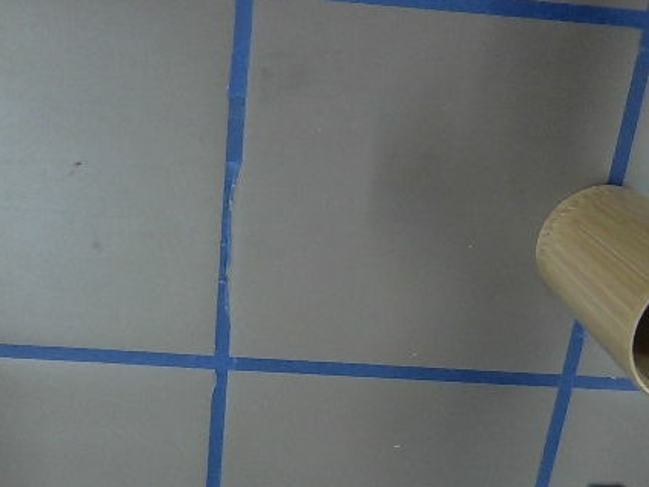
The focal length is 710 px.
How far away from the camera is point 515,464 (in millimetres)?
519

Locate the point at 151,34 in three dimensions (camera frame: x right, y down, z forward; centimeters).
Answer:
(-9.9, -12.0, 40.5)

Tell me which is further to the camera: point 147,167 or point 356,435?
point 356,435

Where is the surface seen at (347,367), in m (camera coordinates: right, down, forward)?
(0.016, 0.084, 0.484)

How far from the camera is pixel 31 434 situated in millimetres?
490

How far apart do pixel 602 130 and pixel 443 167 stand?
3.90 inches

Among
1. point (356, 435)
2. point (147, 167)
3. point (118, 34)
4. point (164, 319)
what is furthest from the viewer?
point (356, 435)

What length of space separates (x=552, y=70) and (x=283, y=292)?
8.42 inches

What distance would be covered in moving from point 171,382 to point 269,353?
70 millimetres

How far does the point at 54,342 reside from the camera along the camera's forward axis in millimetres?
467

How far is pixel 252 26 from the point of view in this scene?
407 millimetres

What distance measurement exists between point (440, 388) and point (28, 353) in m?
0.281

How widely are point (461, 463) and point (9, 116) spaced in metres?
0.383

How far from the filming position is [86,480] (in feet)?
1.656

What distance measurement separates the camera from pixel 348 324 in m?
0.473

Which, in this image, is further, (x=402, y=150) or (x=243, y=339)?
(x=243, y=339)

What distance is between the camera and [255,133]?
42.7 cm

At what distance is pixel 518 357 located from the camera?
48.9cm

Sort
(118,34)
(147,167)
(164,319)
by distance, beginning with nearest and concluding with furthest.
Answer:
(118,34) → (147,167) → (164,319)

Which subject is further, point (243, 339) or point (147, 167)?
point (243, 339)

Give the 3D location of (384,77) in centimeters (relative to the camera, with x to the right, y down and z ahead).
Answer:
(3.5, -9.8, 42.0)

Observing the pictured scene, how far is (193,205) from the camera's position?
0.440 metres

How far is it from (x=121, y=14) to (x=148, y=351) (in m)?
0.215
